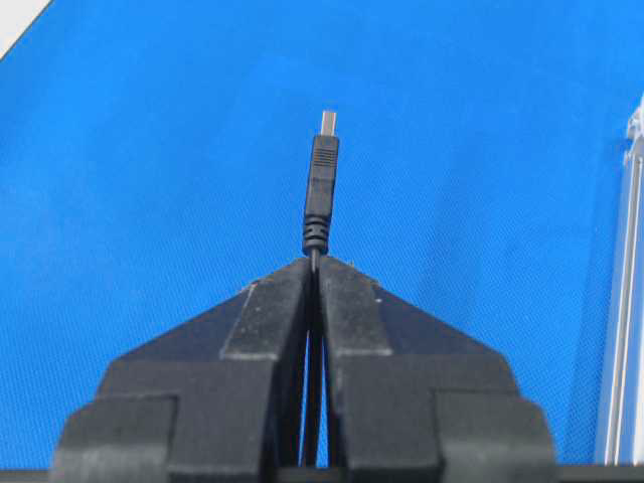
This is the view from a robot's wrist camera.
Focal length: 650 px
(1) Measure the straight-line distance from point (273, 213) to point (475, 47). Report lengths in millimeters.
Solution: 128 mm.
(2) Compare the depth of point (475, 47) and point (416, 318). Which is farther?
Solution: Point (475, 47).
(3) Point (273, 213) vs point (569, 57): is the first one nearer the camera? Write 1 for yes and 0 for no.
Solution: 1
